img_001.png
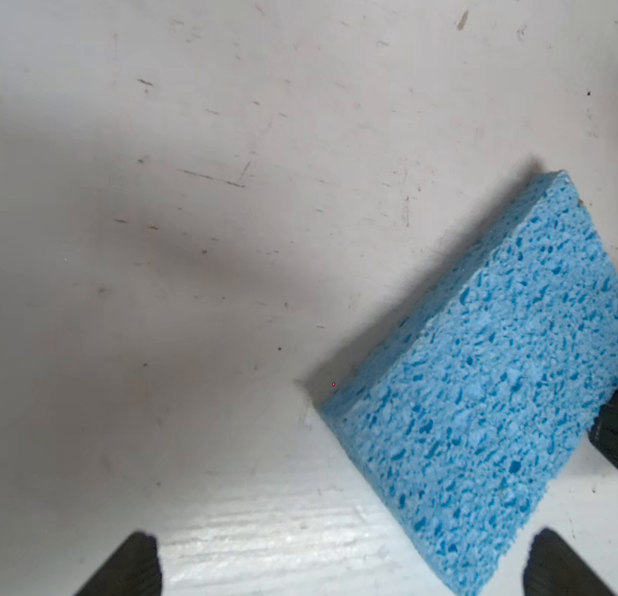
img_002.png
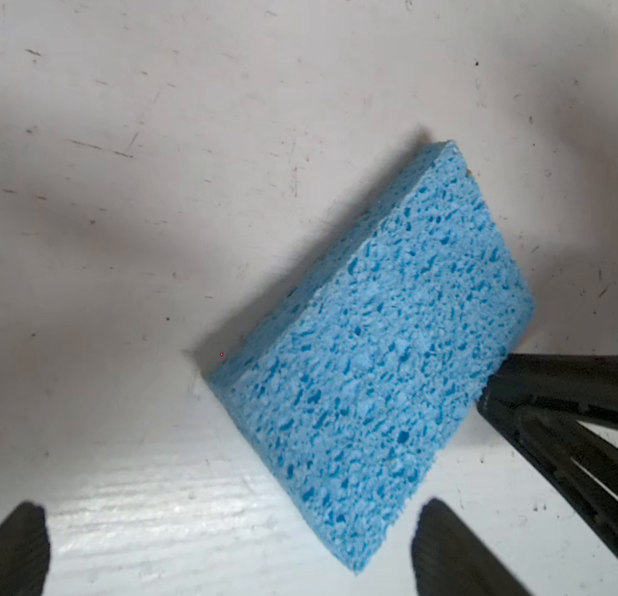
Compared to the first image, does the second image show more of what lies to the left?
no
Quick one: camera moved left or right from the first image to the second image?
right
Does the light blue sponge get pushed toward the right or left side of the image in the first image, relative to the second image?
right
